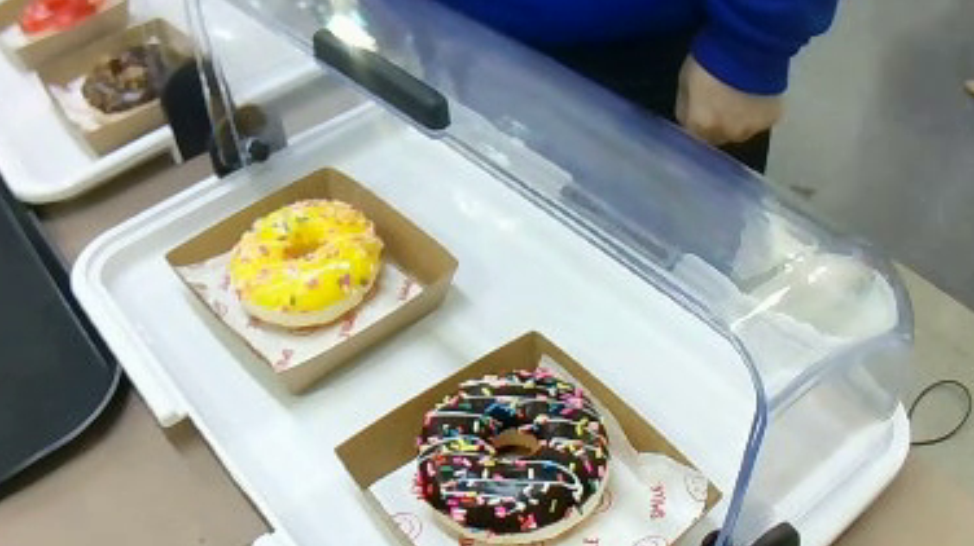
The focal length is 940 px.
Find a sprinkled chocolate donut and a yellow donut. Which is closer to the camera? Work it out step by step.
Sprinkled chocolate donut: pixel (511, 448), depth ≈ 44.1 cm
Yellow donut: pixel (304, 265), depth ≈ 55.2 cm
Compare the depths: 44.1 < 55.2
Answer: sprinkled chocolate donut
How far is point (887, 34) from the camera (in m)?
2.24
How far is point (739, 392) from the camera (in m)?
0.49
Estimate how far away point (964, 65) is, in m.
2.12
